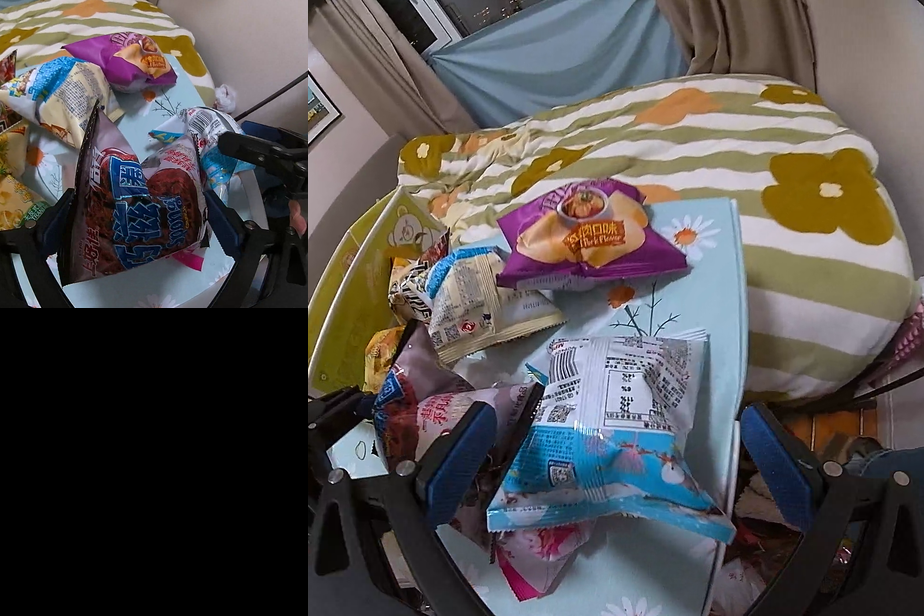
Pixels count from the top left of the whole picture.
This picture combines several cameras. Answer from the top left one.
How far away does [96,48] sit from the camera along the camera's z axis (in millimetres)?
143

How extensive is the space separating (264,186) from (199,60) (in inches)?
20.75

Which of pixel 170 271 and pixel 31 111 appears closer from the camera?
pixel 31 111

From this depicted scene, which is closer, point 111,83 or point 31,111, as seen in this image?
point 31,111

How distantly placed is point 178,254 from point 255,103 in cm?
73.1

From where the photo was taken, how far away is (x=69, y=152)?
0.515 feet

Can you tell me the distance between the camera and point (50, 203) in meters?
0.13

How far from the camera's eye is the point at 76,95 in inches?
4.35

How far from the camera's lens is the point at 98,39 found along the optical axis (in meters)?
0.15

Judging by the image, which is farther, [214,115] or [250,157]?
[214,115]

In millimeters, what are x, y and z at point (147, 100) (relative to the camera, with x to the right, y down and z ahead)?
(-8, -75, 217)

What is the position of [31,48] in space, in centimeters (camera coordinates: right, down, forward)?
(-41.4, -36.4, 34.8)

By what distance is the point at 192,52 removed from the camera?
0.57m

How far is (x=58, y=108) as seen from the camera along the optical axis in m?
0.11

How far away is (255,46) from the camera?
503mm

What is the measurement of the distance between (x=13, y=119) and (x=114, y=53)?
0.411 feet

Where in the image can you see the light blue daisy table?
(163, 288)

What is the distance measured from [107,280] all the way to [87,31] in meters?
0.75
